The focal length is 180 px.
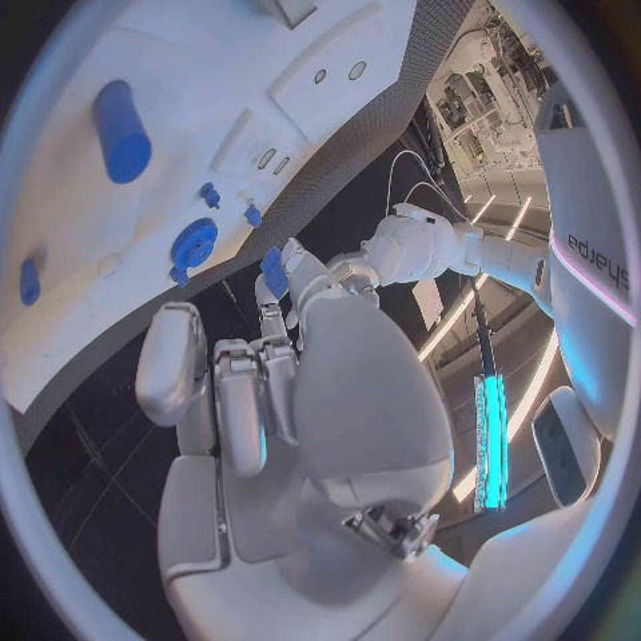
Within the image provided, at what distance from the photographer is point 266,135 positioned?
0.419 feet

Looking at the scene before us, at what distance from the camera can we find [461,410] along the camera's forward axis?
200.1 cm

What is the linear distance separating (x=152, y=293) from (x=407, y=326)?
126.4 cm

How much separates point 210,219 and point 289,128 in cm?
11.9

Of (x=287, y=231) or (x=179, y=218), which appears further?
(x=287, y=231)

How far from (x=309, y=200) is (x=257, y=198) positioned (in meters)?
0.274

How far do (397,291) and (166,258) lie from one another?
1.129 metres

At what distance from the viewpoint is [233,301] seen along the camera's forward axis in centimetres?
101.7

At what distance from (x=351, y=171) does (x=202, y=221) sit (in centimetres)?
49.7

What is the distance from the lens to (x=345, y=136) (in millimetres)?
250

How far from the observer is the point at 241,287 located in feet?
3.286

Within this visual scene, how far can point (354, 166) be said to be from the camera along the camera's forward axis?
454mm

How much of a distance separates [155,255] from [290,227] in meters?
0.478

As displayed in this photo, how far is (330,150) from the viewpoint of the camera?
0.265 metres

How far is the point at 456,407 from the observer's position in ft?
6.838

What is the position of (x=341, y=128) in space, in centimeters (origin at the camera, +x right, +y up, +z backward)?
(4.1, 23.4, -21.4)

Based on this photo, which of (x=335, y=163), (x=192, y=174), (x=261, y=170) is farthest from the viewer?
(x=335, y=163)

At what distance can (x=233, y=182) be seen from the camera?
0.523ft

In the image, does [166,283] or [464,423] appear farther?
[464,423]

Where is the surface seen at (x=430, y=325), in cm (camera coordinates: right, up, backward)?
(83.5, -2.9, -113.1)

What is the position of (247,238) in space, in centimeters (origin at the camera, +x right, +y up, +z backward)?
(-13.9, 13.7, -34.6)

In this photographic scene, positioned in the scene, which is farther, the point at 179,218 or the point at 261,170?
the point at 261,170

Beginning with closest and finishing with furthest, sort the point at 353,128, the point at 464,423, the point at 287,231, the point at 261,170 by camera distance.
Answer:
the point at 261,170 < the point at 353,128 < the point at 287,231 < the point at 464,423
